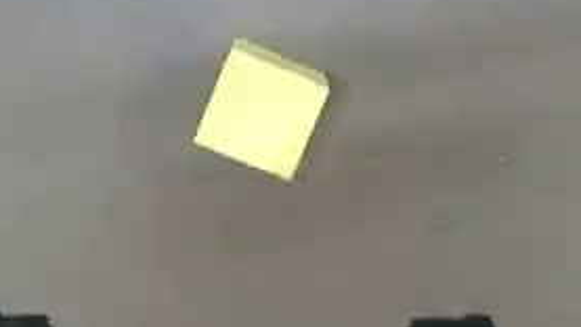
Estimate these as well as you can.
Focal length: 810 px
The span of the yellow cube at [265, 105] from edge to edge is 2.4in.
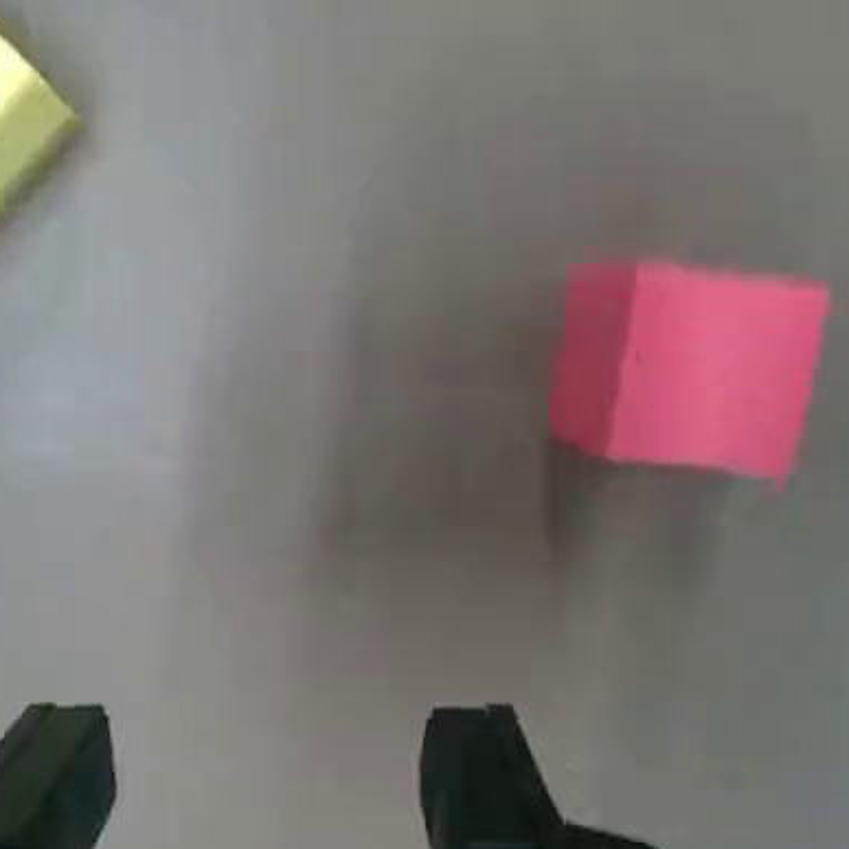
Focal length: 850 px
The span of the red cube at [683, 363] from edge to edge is 3.1in.
